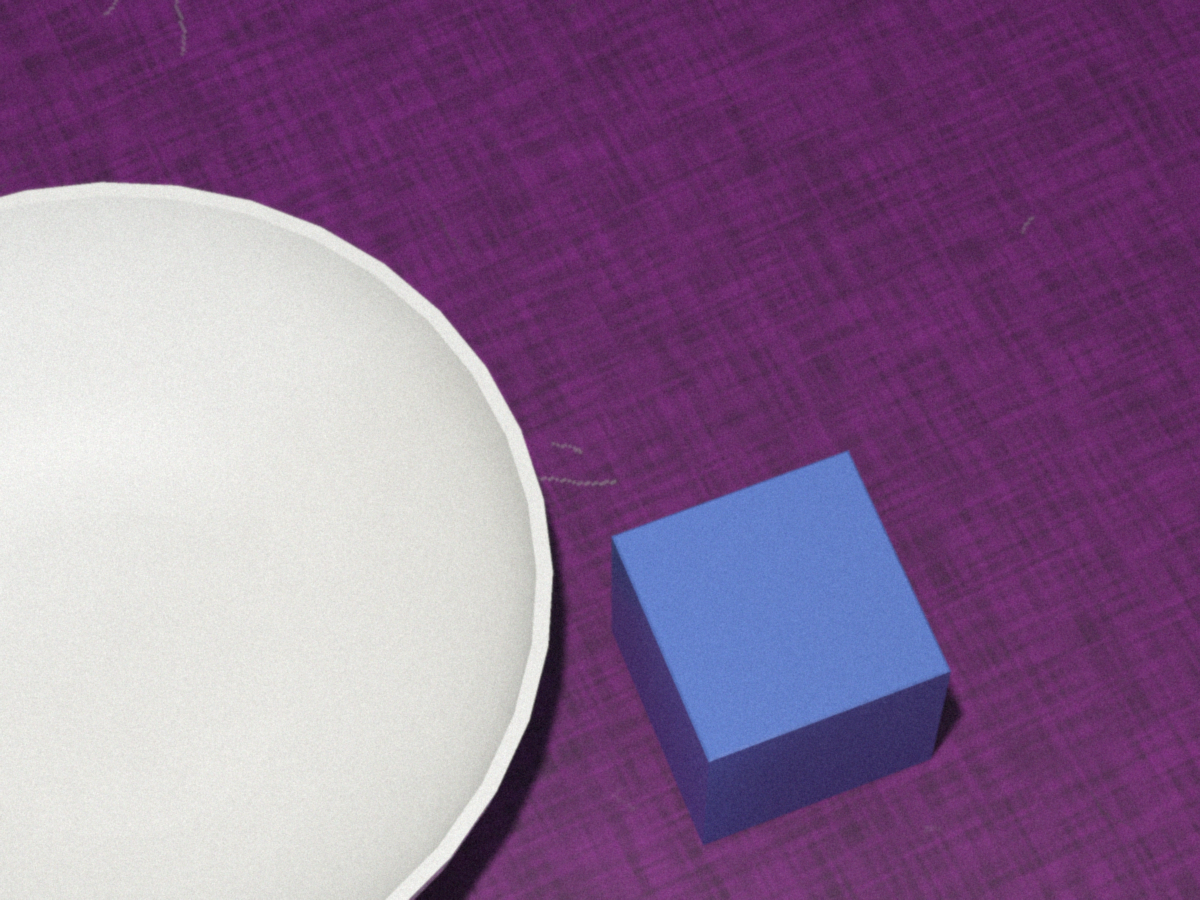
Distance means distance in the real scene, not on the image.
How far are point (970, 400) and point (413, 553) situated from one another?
0.12m

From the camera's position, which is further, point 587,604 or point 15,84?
point 15,84

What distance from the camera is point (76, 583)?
0.76 meters

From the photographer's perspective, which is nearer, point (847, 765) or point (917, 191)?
point (847, 765)

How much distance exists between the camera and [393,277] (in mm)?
736

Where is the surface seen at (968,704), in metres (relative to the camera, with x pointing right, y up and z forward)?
(0.074, -0.051, 0.749)

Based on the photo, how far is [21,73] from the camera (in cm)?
81.1

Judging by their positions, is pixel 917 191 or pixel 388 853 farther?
pixel 917 191

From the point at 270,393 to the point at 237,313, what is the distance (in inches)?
0.70

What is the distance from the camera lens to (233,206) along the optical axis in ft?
2.44

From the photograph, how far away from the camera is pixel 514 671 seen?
2.347 feet

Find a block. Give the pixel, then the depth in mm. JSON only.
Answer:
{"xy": [776, 646], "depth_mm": 702}

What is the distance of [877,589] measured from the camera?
27.83 inches

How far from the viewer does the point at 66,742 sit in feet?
2.44

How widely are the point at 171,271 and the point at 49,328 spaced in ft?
0.09

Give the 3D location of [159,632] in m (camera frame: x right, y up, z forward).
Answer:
(-0.089, -0.037, 0.752)

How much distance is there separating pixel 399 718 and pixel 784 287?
12.8cm

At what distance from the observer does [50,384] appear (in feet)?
2.51
